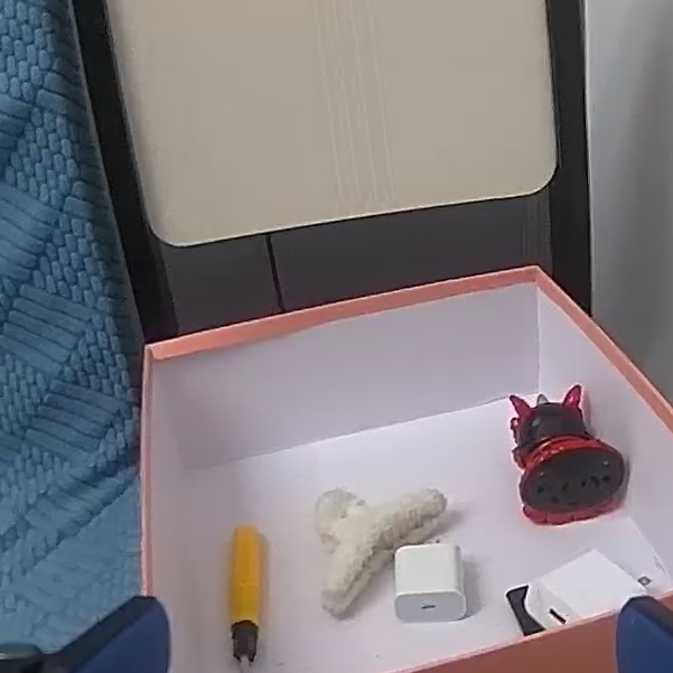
Would you be wrong to say the red-and-black figurine is in neither the centre nor the left of the picture? no
Which half of the picture (right or left) would you mask so that the red-and-black figurine stays visible? left
